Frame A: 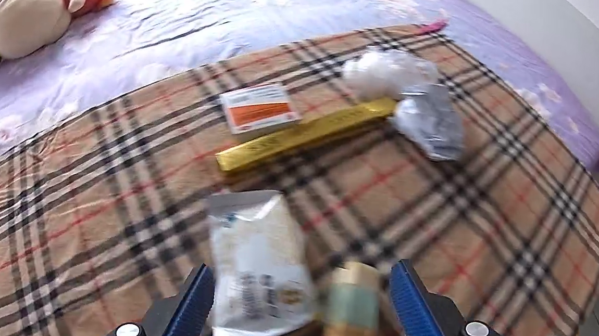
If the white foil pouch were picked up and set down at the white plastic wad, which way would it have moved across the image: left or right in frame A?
right

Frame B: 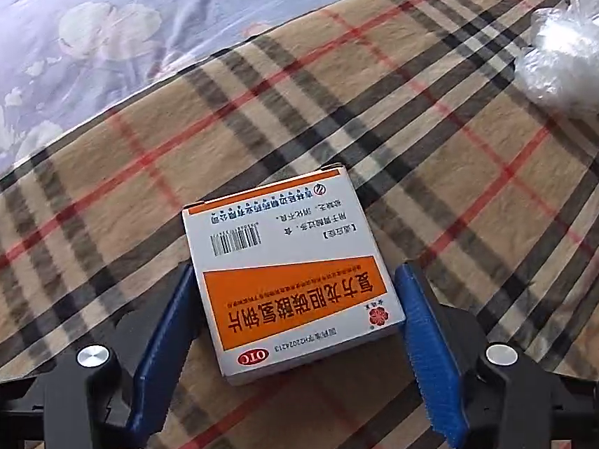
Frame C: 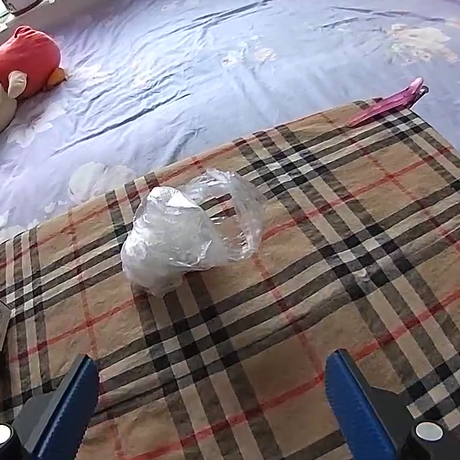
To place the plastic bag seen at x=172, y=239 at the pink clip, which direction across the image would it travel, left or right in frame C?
right

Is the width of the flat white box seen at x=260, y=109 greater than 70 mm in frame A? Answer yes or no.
No.

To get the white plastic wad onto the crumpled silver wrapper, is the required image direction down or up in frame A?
down

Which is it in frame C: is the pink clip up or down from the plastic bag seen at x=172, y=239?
up

